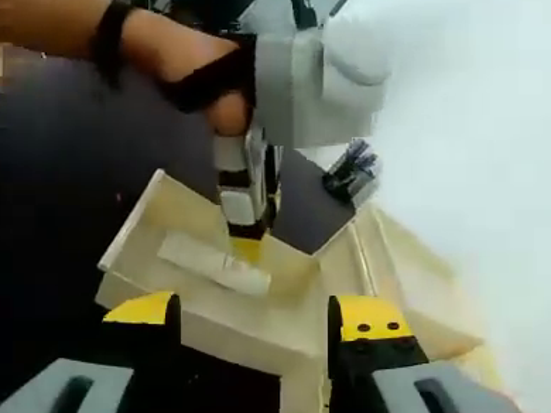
3D distance between the point at (390, 239) and the point at (276, 9) (inches) = 96.6
3D distance between the point at (242, 98) and the point at (392, 26) (inches) = 48.8
3D distance between the point at (512, 217) and the point at (476, 227) (inches) = 2.5
the point at (476, 227) depth (inches) = 15.5
